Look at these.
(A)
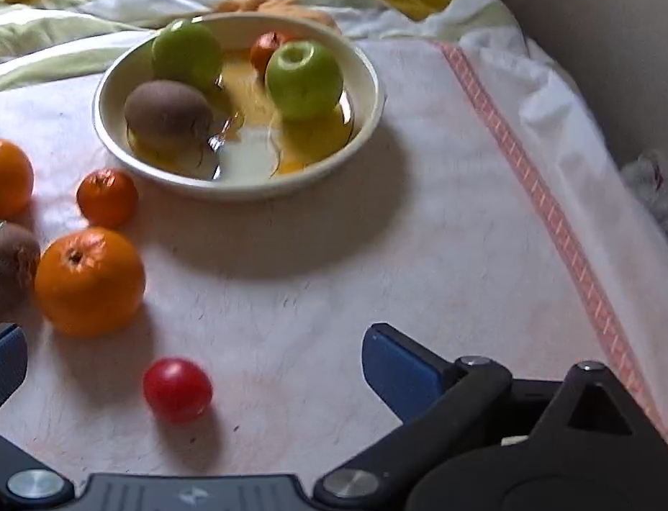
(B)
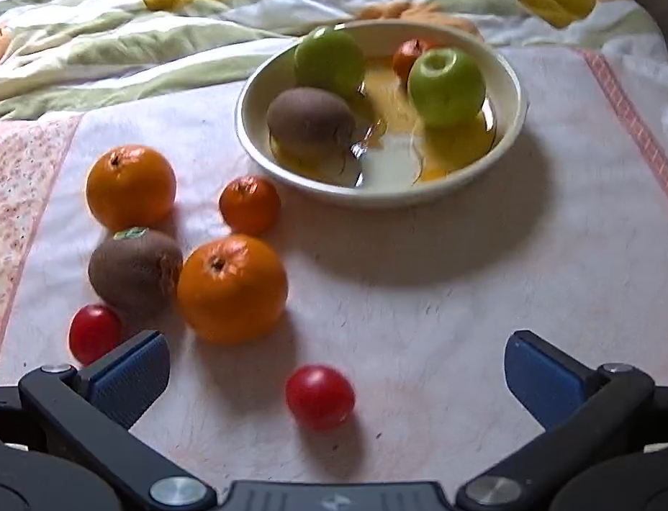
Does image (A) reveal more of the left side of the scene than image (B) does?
no
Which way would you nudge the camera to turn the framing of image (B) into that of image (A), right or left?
right
